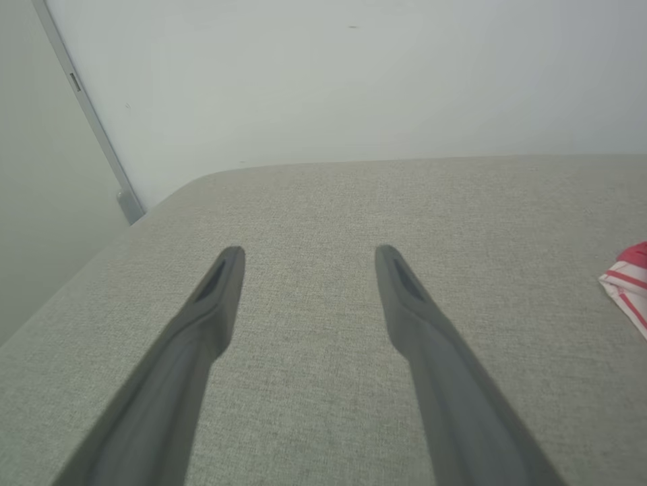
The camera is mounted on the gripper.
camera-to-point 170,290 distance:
29.1 cm
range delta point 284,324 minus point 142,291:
-5.9 cm
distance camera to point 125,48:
64.2 cm
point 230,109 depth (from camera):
67.3 cm
